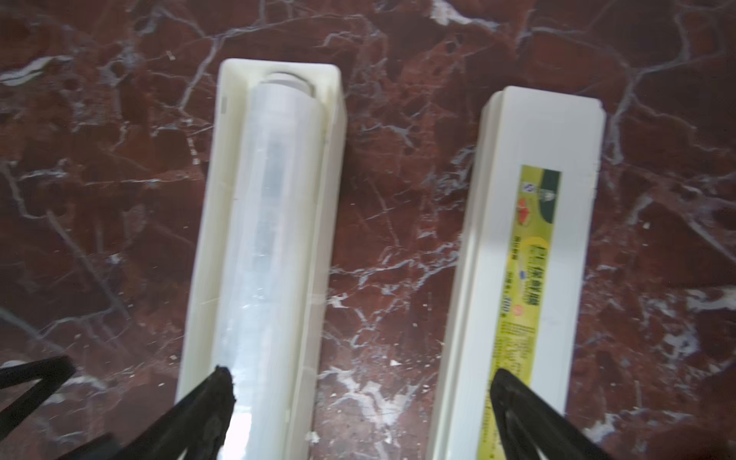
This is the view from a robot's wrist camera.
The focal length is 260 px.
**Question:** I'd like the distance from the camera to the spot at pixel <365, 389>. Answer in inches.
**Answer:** 9.1 in.

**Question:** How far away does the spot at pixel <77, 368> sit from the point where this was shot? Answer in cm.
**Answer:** I'd say 25.2 cm.

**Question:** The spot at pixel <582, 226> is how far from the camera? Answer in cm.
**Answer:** Depth: 20.5 cm.

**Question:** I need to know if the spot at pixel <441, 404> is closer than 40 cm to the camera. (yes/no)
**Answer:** Yes.

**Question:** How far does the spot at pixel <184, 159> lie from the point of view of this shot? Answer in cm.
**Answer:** The spot at pixel <184, 159> sits about 26.3 cm away.

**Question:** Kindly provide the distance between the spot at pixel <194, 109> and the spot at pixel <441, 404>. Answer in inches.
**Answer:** Straight line: 13.7 in.

